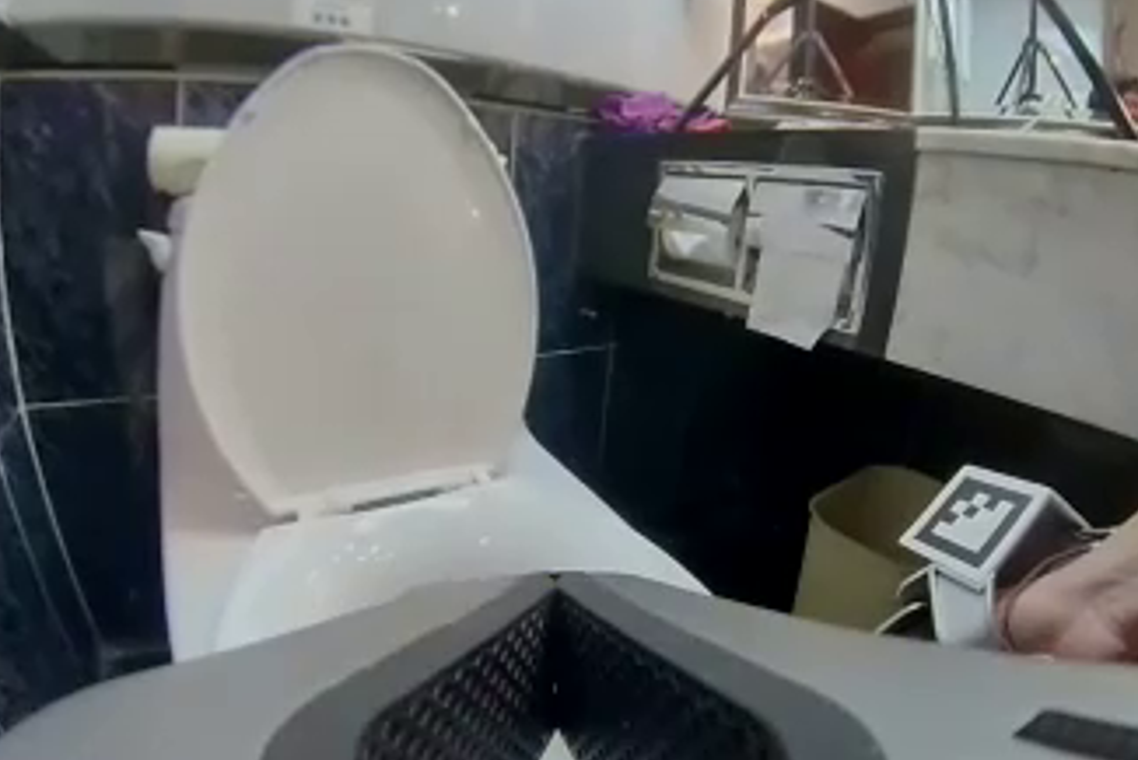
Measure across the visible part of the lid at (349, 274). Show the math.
Real size ≈ 34.4 cm
Opposite edges: (181, 311), (524, 237)
Size in the image = √((524 − 181)² + (311 − 237)²) = 351 px
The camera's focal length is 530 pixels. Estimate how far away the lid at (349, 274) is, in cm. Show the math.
Depth = focal length × real size / size in the image = 530 × 34.4 / 351 = 51.9 cm
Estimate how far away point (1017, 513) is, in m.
0.216
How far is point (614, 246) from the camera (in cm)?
80.9
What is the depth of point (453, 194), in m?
0.542
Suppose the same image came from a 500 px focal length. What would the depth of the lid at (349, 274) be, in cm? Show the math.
Depth = focal length × real size / size in the image = 500 × 34.4 / 351 = 49.0 cm
